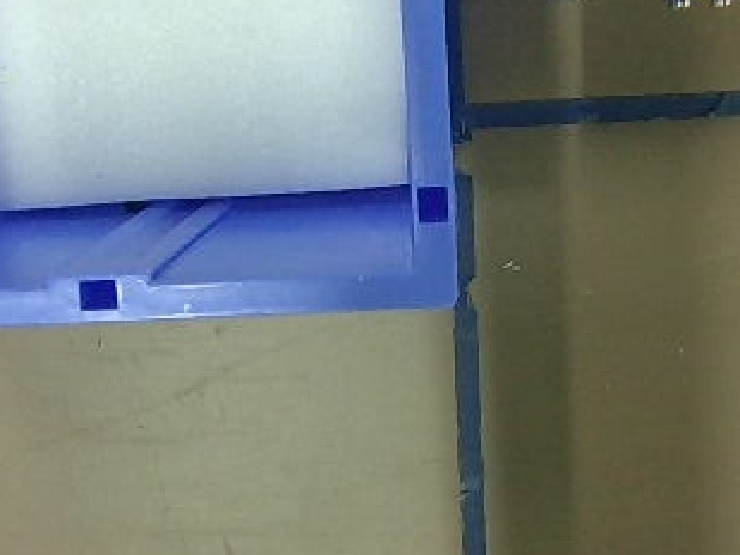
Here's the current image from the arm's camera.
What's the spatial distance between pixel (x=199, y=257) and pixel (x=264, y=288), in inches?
1.6in

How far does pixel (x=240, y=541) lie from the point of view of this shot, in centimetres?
48.5cm

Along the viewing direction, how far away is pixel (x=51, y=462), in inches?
19.0in

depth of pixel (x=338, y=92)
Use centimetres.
40.6cm

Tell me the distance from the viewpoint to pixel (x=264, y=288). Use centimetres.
31.7cm

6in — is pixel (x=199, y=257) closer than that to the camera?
no

